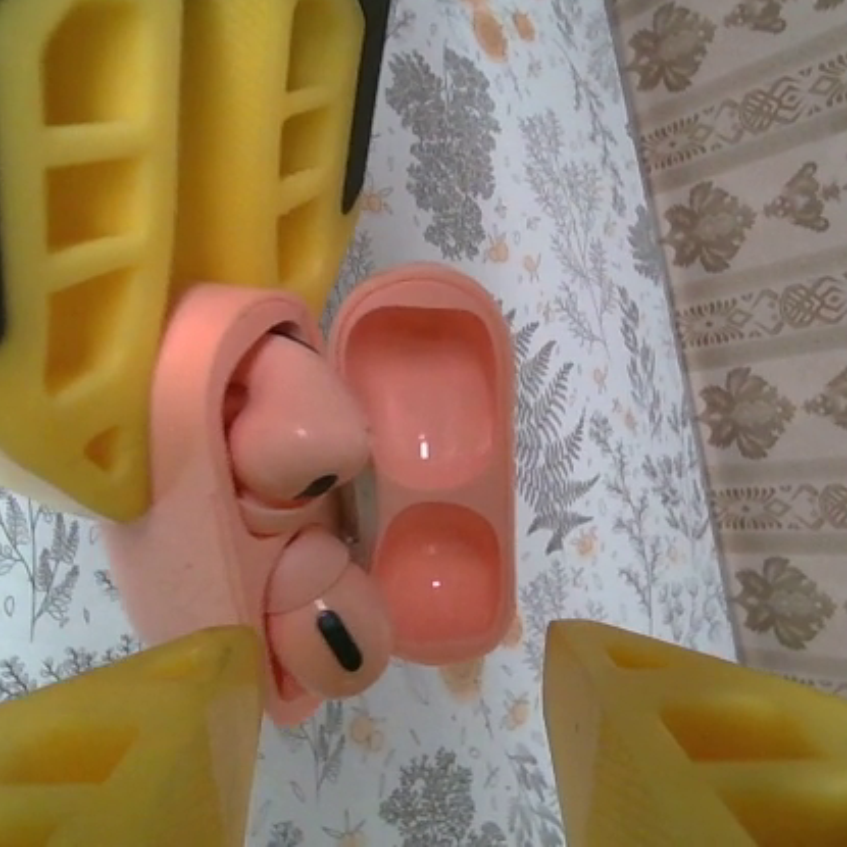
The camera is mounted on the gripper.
Q: What is the depth value of the earbud seen at (327, 613)? (in cm) A rough figure will do. Write numbers in words.
A: nine centimetres
